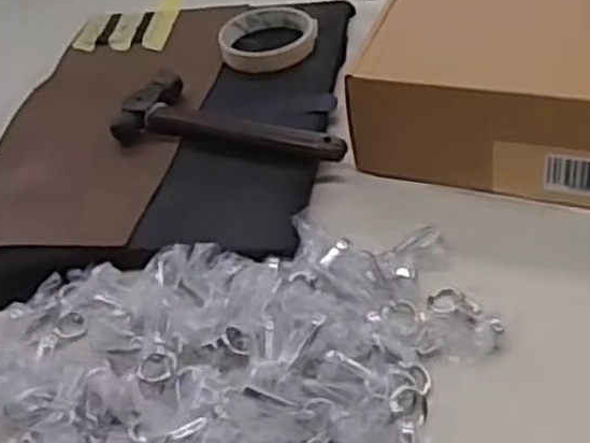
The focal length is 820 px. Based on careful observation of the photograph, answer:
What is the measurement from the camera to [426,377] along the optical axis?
0.474m

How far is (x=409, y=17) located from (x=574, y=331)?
26.2 cm

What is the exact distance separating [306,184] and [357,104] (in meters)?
0.070

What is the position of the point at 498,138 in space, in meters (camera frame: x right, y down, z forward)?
(0.139, -0.057, 0.556)

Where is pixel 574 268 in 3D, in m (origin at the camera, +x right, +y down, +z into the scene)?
(0.177, 0.028, 0.525)

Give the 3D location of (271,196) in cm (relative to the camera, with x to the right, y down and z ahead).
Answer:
(-1.6, -1.9, 58.4)

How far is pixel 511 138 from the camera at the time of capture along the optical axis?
0.553 m

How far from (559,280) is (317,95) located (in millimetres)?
270

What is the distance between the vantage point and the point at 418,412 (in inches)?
18.11

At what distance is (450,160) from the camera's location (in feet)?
1.887

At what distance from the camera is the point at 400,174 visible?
594 millimetres

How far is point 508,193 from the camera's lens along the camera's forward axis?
0.576 meters

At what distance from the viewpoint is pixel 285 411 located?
450 mm

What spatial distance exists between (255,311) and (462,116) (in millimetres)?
195

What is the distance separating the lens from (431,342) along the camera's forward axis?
0.486 metres

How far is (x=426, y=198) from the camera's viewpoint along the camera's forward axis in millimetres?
581
